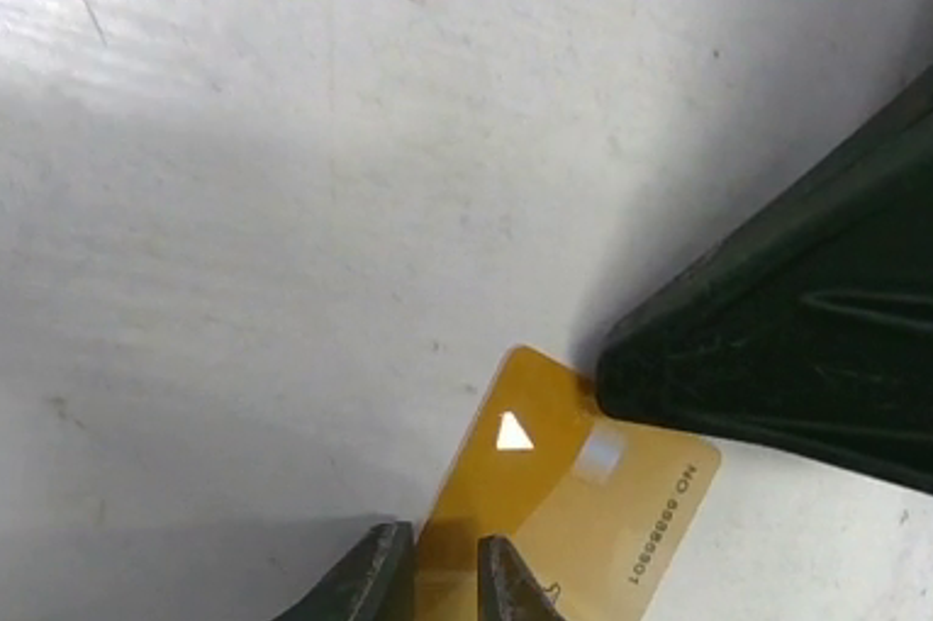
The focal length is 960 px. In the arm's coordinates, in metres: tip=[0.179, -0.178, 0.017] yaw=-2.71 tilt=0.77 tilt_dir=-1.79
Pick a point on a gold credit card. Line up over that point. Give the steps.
Gold credit card: pixel (593, 493)
Spot straight below the gripper: (425, 540)
Offset right in the image ≈ 0.032 m
Offset up in the image ≈ 0.003 m
Image right, in the arm's axes = (cos(yaw), sin(yaw)) = (cos(-2.71), sin(-2.71)) = (-0.908, -0.418)
Image up, in the arm's axes = (-sin(yaw), cos(yaw)) = (0.418, -0.908)
Move = offset right · image right + offset up · image up = 0.032 · (-0.908, -0.418) + 0.003 · (0.418, -0.908) = (-0.028, -0.016) m
New position = tip + move = (0.179, -0.178) + (-0.028, -0.016) = (0.151, -0.194) m
Length of the move = √((-0.028)² + (-0.016)²) = 0.032 m
Lined up before the move (within 0.02 m)? 0.032 ≥ 0.02, so no
